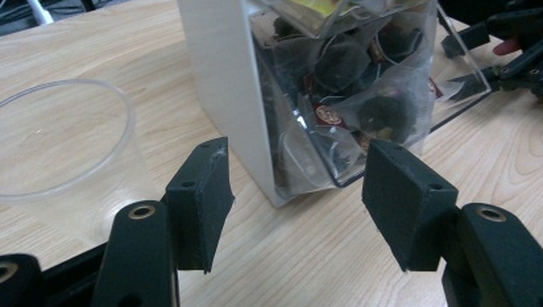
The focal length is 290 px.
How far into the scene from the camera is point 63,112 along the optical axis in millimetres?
156

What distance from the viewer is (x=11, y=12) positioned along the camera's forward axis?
1.356 metres

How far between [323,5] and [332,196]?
137 mm

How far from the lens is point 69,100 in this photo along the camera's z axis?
151 mm

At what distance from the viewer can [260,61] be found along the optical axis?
0.135 m

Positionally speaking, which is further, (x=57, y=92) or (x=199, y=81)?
(x=199, y=81)

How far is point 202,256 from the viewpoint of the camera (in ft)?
0.257

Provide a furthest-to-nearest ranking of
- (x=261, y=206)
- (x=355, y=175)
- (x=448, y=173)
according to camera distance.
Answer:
(x=448, y=173), (x=261, y=206), (x=355, y=175)

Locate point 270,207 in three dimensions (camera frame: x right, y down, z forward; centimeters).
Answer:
(0.0, 3.9, 20.5)

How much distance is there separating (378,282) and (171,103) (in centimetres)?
22.3

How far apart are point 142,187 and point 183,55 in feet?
0.653

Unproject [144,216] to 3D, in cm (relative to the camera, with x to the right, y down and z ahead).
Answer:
(-3.0, 1.5, 6.8)

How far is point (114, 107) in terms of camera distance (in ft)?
0.511

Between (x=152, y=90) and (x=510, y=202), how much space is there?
0.318 m

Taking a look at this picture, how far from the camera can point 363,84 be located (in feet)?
0.534

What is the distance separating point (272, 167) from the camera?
0.590 feet

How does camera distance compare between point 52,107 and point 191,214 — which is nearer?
point 191,214

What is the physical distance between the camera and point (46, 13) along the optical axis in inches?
50.58

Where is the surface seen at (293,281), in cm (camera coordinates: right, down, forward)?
(1.3, 7.9, 17.6)

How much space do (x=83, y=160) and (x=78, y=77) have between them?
0.141 m

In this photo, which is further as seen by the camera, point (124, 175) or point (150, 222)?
point (124, 175)

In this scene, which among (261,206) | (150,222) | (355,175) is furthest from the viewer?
(261,206)
